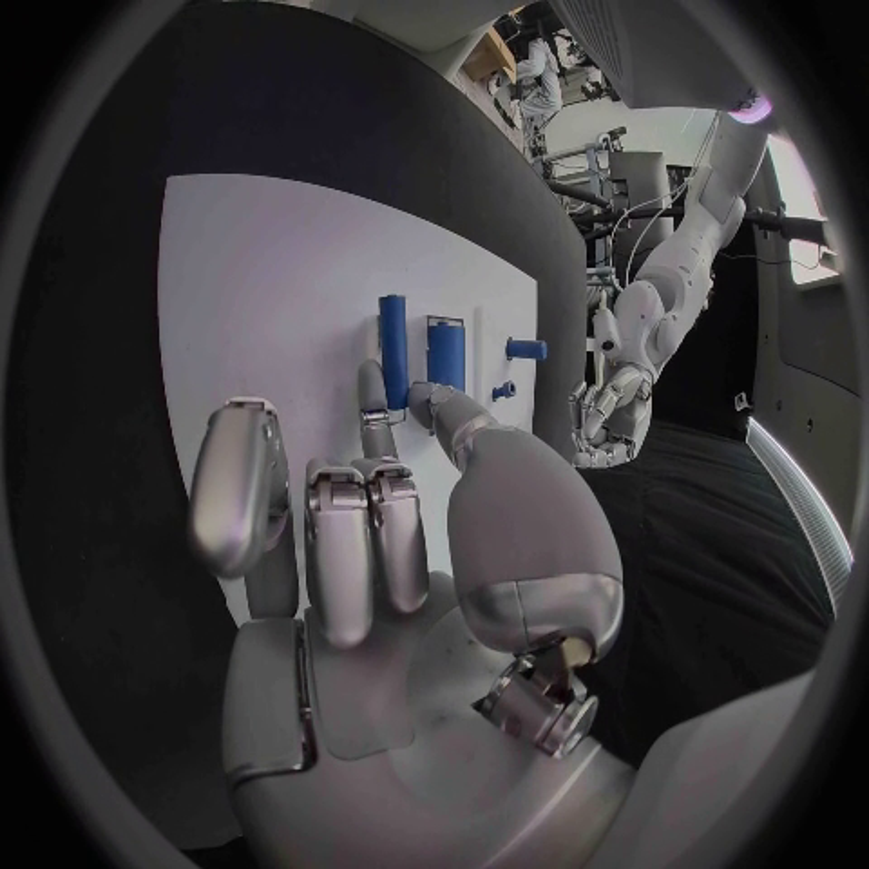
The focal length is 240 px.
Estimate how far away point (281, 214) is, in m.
0.101
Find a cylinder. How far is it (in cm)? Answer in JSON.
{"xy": [444, 335], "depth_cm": 16.1}
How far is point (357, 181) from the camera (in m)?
0.126
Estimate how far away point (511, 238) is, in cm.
26.2
